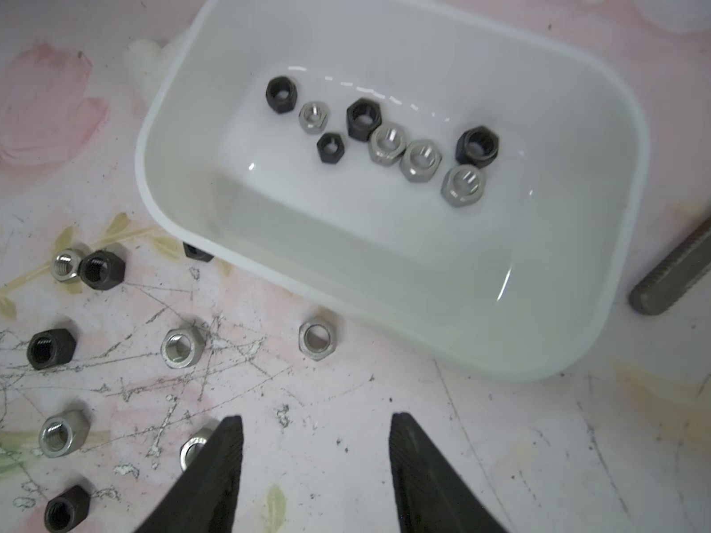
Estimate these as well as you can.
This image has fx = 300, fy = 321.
In the approach direction, what's the distance between the fingertips and the matte black hexagonal nut near [49, 347] in inches? Answer in JSON. Answer: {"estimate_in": 3.9}
If you want to line up with the silver nut near [64, 431], is it a left or a right move? Answer in JSON. Answer: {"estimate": "left"}
please estimate depth for the silver nut near [64, 431]
In inches, please. Answer in JSON. Answer: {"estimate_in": 8.0}
How far should you strafe to line up with the matte black hexagonal nut near [49, 347] in inches? Answer in JSON. Count right as positive. Answer: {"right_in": -7.3}
